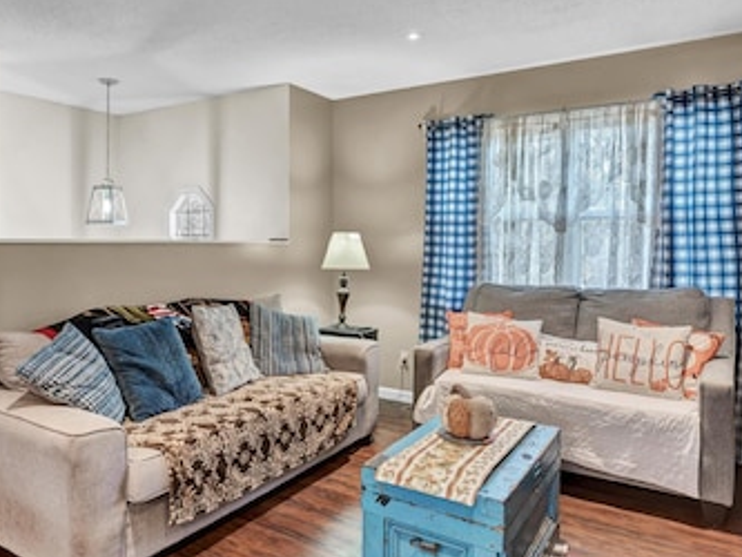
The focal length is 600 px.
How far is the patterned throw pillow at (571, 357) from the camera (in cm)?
328.2
